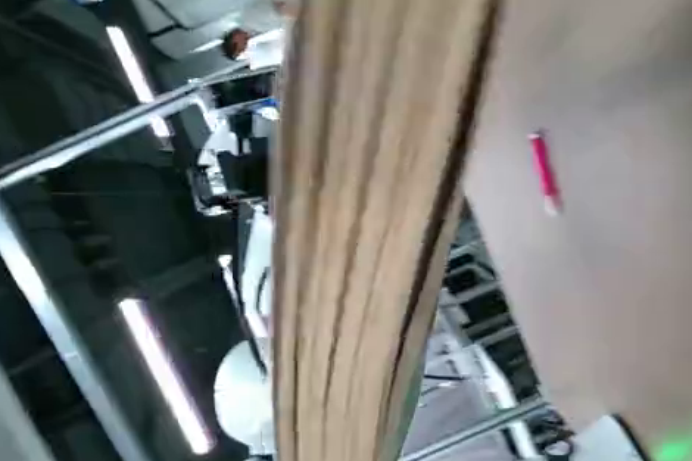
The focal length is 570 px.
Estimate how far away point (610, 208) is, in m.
0.674
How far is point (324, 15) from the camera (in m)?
0.076
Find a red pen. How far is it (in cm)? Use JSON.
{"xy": [539, 146], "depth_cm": 80.6}
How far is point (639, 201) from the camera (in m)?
0.591
